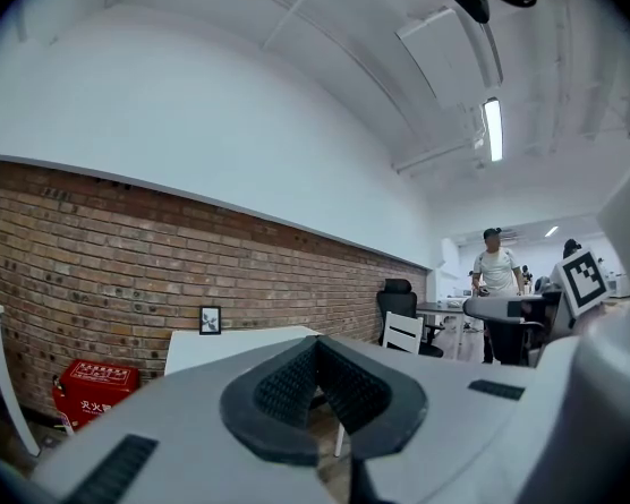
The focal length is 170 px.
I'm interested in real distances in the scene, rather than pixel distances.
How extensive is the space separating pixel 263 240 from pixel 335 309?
32.54 inches

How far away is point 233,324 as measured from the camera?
876 millimetres

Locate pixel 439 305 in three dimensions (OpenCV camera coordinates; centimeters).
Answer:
(198.0, 86.0, 233.6)

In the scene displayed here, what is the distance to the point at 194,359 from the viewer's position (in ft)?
1.58

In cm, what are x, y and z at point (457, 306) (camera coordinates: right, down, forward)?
(217.9, 84.6, 213.2)

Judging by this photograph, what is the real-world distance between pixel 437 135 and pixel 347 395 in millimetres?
3179

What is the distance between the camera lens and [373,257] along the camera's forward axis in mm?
1848

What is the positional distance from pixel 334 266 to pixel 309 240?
32.8 centimetres

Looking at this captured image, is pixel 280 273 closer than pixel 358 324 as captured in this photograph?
Yes

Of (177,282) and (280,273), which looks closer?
(177,282)

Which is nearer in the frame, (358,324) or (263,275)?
(263,275)

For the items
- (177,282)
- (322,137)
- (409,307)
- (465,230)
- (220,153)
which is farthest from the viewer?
(465,230)

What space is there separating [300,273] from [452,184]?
3.85 meters

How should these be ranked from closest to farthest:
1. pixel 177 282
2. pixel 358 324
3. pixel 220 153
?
pixel 177 282 → pixel 220 153 → pixel 358 324

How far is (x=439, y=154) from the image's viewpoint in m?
1.78

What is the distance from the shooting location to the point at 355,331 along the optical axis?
5.017 feet

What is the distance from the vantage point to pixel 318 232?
4.004 feet

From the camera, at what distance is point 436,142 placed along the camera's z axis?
206.4 cm

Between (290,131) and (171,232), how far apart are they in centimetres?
104.6

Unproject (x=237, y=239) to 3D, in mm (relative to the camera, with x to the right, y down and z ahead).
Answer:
(-456, -72, 949)

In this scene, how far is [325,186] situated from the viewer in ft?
4.19

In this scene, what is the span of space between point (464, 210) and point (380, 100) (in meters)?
2.74

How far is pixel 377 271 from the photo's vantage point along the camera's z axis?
1.88 metres
